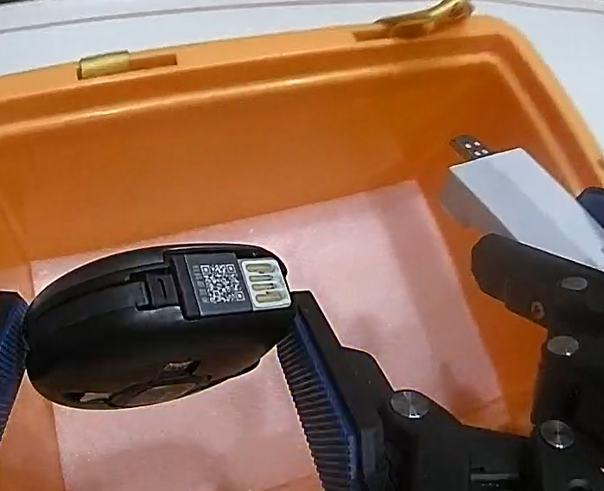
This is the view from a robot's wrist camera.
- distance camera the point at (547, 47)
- About 50.2 centimeters
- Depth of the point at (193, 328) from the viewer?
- About 9.4 centimeters
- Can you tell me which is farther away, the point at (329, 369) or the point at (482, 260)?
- The point at (482, 260)
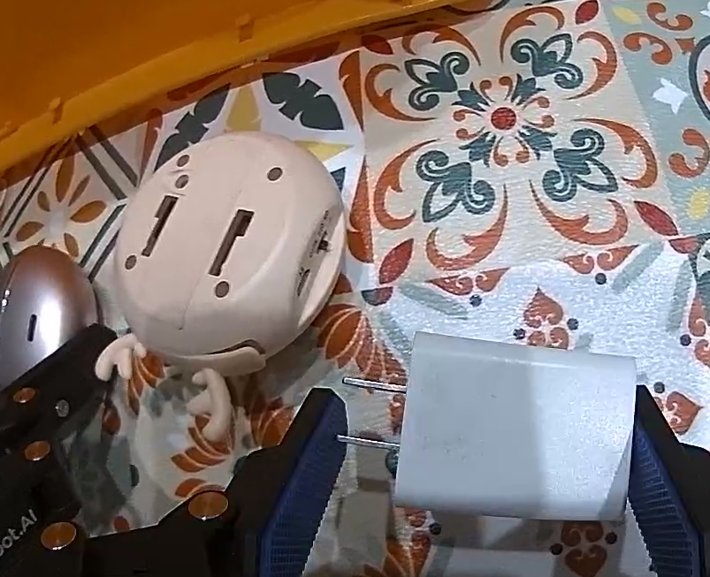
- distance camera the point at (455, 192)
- About 16.1 centimeters
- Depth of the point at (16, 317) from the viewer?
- About 15.9 centimeters
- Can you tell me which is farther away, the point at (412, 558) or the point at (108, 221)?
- The point at (108, 221)
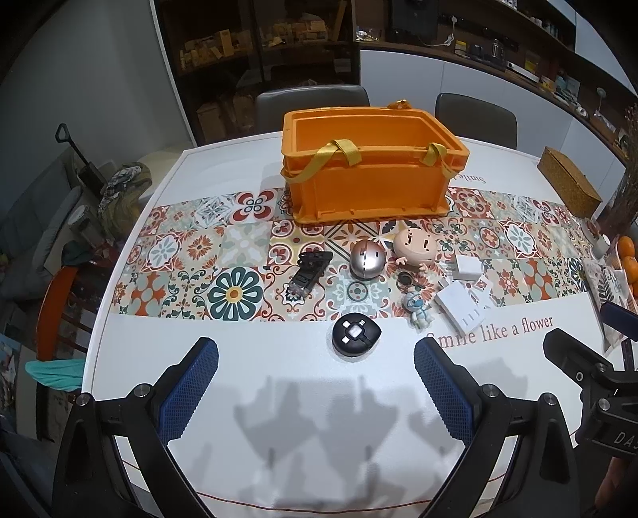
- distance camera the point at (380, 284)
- About 35.0 centimeters
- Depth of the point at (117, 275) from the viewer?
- About 39.7 centimeters
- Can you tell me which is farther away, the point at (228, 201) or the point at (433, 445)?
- The point at (228, 201)
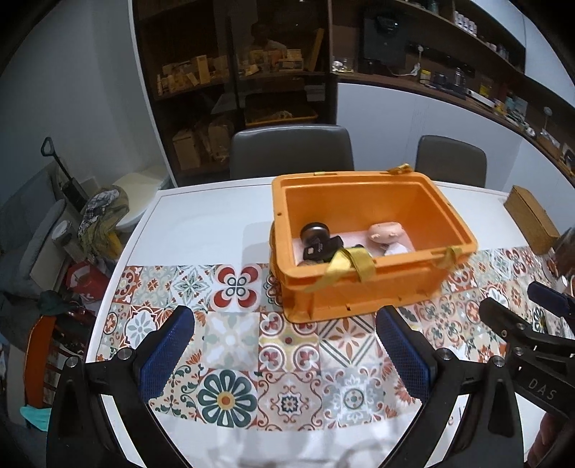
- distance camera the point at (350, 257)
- About 22.5 centimeters
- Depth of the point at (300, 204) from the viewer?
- About 37.4 centimeters
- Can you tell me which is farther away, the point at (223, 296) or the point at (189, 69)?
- The point at (189, 69)
